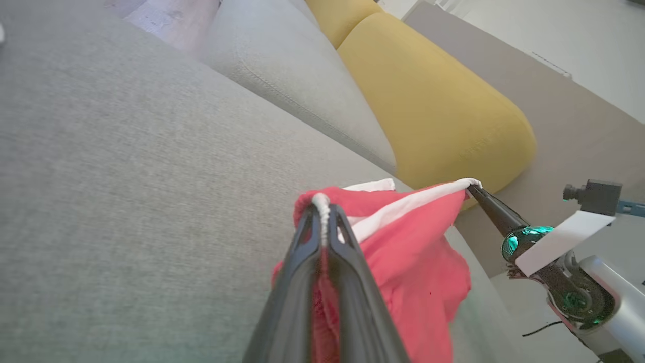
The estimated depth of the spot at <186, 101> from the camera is 20.5 cm.
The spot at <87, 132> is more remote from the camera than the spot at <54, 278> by 4.2 cm.
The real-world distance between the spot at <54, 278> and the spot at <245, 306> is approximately 7.9 cm.
